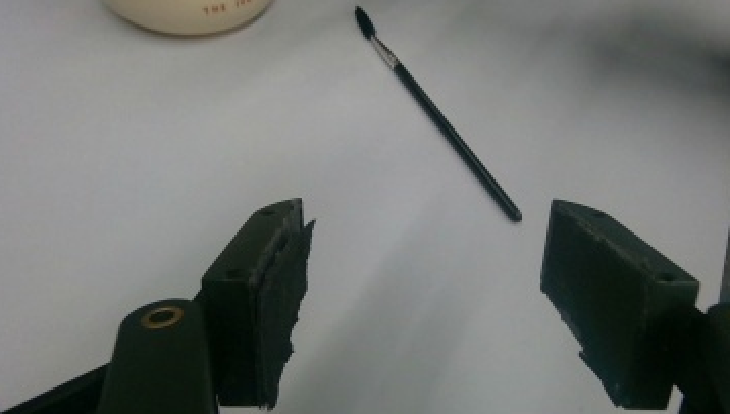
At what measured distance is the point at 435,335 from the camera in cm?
17.9

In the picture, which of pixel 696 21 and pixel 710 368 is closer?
pixel 710 368

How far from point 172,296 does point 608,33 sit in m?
0.322

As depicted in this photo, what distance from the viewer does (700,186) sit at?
237 millimetres

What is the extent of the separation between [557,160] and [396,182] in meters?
0.093

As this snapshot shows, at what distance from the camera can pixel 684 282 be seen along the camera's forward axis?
0.066m

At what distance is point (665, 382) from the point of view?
0.070 m

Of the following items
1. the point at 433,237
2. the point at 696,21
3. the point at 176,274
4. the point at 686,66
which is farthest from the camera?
the point at 696,21

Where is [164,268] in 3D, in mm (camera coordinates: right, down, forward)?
(-81, 25, 184)

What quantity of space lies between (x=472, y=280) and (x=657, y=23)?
0.273 m

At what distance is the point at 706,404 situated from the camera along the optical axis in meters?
0.061

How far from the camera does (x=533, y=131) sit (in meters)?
0.245

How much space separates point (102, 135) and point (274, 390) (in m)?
0.186

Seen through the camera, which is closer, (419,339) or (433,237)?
(419,339)

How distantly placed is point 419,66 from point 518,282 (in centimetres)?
14.2

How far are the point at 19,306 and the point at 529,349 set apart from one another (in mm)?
198

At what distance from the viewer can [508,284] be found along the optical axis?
7.66 inches

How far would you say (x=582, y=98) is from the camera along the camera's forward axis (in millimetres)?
265

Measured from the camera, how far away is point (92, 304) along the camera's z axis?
0.569 feet

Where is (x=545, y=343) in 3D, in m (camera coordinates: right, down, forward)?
(0.076, 0.057, 0.182)

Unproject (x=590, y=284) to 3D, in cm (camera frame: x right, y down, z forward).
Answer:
(4.3, 1.5, 8.2)

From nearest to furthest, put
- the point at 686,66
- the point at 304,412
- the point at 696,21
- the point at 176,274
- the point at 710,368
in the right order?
the point at 710,368 → the point at 304,412 → the point at 176,274 → the point at 686,66 → the point at 696,21
